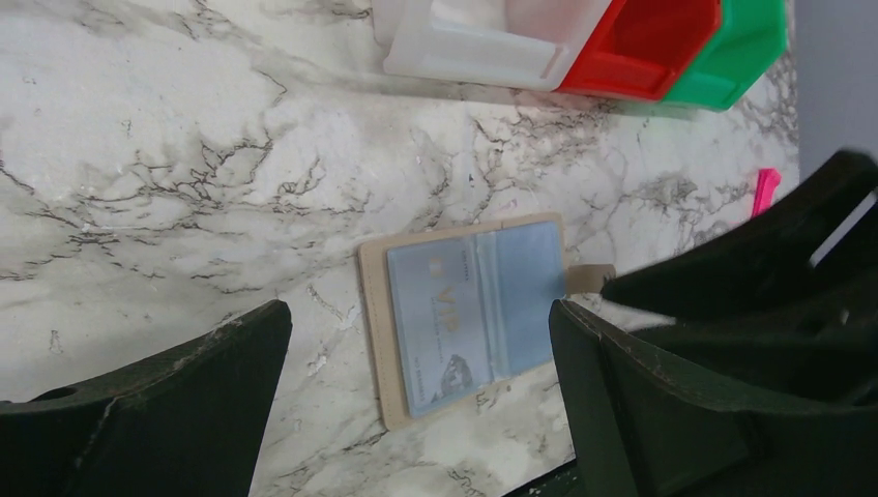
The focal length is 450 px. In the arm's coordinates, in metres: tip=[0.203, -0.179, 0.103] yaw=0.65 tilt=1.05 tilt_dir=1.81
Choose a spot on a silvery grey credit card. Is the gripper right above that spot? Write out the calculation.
Silvery grey credit card: pixel (434, 271)
Spot straight below the gripper: (321, 298)
Gap right in the picture ≈ 0.064 m
Gap up in the picture ≈ 0.014 m
Picture right, in the arm's axes = (cos(yaw), sin(yaw)) = (cos(0.65), sin(0.65)) = (0.796, 0.605)
Picture up, in the arm's axes = (-sin(yaw), cos(yaw)) = (-0.605, 0.796)
Move = gap right * picture right + gap up * picture up = 0.064 * (0.796, 0.605) + 0.014 * (-0.605, 0.796) = (0.042, 0.050) m
Goal = tip + move = (0.203, -0.179) + (0.042, 0.050) = (0.245, -0.129) m
Distance to move = sqrt(0.042^2 + 0.050^2) = 0.065 m
Lined up (within 0.02 m)? 0.065 >= 0.02, so no
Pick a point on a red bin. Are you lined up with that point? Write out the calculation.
Red bin: pixel (650, 35)
Spot straight below the gripper: (321, 298)
Gap right in the picture ≈ 0.234 m
Gap up in the picture ≈ 0.190 m
Picture right, in the arm's axes = (cos(yaw), sin(yaw)) = (cos(0.65), sin(0.65)) = (0.796, 0.605)
Picture up, in the arm's axes = (-sin(yaw), cos(yaw)) = (-0.605, 0.796)
Move = gap right * picture right + gap up * picture up = 0.234 * (0.796, 0.605) + 0.190 * (-0.605, 0.796) = (0.071, 0.293) m
Goal = tip + move = (0.203, -0.179) + (0.071, 0.293) = (0.274, 0.114) m
Distance to move = sqrt(0.071^2 + 0.293^2) = 0.301 m
Lined up (within 0.02 m)? 0.301 >= 0.02, so no
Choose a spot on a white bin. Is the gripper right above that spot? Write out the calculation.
White bin: pixel (514, 51)
Spot straight below the gripper: (321, 298)
Gap right in the picture ≈ 0.089 m
Gap up in the picture ≈ 0.133 m
Picture right, in the arm's axes = (cos(yaw), sin(yaw)) = (cos(0.65), sin(0.65)) = (0.796, 0.605)
Picture up, in the arm's axes = (-sin(yaw), cos(yaw)) = (-0.605, 0.796)
Move = gap right * picture right + gap up * picture up = 0.089 * (0.796, 0.605) + 0.133 * (-0.605, 0.796) = (-0.010, 0.160) m
Goal = tip + move = (0.203, -0.179) + (-0.010, 0.160) = (0.193, -0.019) m
Distance to move = sqrt((-0.010)^2 + 0.160^2) = 0.160 m
Lined up (within 0.02 m)? 0.160 >= 0.02, so no
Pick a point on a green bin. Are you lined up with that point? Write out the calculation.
Green bin: pixel (748, 41)
Spot straight below the gripper: (321, 298)
Gap right in the picture ≈ 0.347 m
Gap up in the picture ≈ 0.210 m
Picture right, in the arm's axes = (cos(yaw), sin(yaw)) = (cos(0.65), sin(0.65)) = (0.796, 0.605)
Picture up, in the arm's axes = (-sin(yaw), cos(yaw)) = (-0.605, 0.796)
Move = gap right * picture right + gap up * picture up = 0.347 * (0.796, 0.605) + 0.210 * (-0.605, 0.796) = (0.149, 0.377) m
Goal = tip + move = (0.203, -0.179) + (0.149, 0.377) = (0.352, 0.198) m
Distance to move = sqrt(0.149^2 + 0.377^2) = 0.405 m
Lined up (within 0.02 m)? 0.405 >= 0.02, so no
